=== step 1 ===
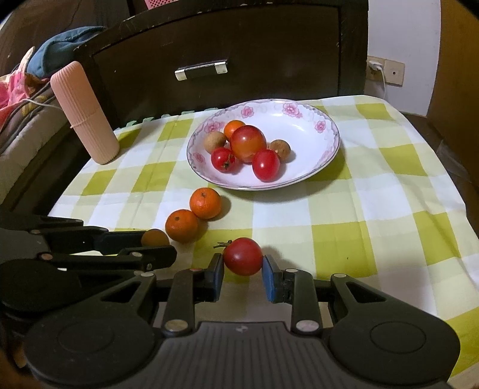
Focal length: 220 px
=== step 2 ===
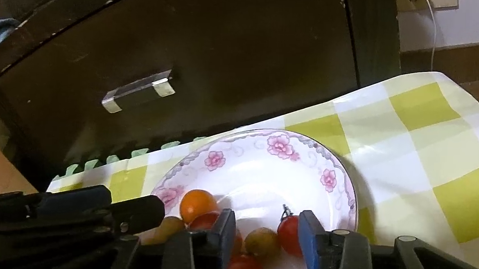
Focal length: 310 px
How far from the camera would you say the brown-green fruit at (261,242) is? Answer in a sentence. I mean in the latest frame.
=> The distance between the camera and the brown-green fruit at (261,242) comes out to 206 mm.
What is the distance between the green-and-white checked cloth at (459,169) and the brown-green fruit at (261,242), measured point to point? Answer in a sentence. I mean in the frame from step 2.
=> The actual distance between the green-and-white checked cloth at (459,169) and the brown-green fruit at (261,242) is close to 168 mm.
